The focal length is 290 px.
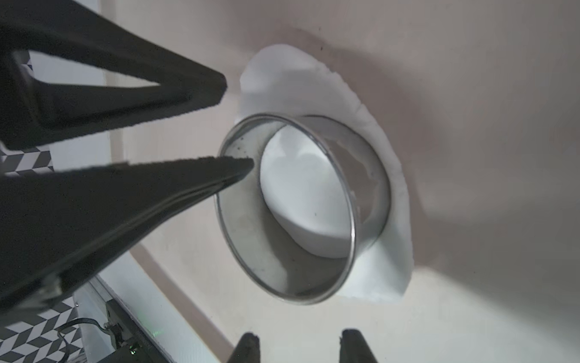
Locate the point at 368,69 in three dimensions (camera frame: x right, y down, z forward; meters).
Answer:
(0.029, -0.038, 0.106)

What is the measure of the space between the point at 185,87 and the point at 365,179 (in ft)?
0.233

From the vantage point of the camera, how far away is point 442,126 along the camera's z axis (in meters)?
0.098

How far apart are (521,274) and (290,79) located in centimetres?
10.4

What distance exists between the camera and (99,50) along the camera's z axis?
2.97 inches

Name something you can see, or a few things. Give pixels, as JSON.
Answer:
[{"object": "ring", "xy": [295, 277]}]

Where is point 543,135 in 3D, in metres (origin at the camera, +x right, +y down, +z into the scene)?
(0.071, -0.012, 0.085)

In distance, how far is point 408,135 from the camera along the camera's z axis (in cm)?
10.5

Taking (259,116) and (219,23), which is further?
(219,23)

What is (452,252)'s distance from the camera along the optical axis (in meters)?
0.108

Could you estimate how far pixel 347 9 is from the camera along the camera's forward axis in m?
0.105

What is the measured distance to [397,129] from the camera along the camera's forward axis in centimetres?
10.7

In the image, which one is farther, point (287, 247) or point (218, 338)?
point (218, 338)

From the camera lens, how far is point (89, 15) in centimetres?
7.5

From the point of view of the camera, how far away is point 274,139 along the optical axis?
5.19 inches

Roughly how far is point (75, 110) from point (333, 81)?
0.097m

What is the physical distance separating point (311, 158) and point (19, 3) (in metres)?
0.101

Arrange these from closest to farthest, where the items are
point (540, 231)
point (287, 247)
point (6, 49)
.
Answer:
point (6, 49)
point (540, 231)
point (287, 247)
